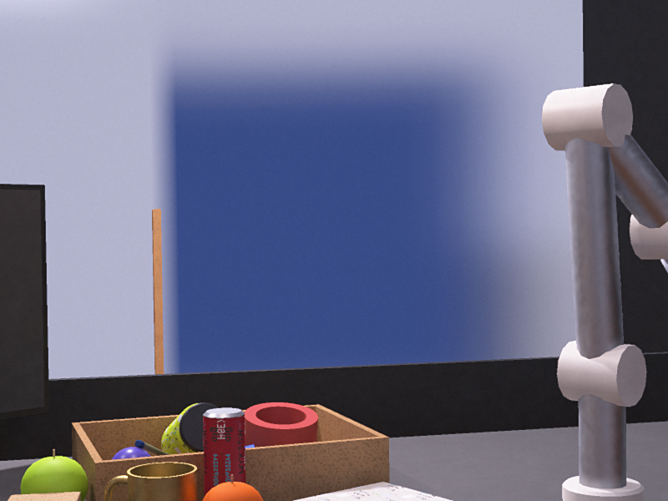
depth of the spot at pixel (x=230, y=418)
4.3 ft.

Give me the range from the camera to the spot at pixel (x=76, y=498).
4.1 ft.

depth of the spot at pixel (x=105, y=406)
5.9 ft.

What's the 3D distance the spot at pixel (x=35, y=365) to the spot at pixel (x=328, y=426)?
1.6 ft.

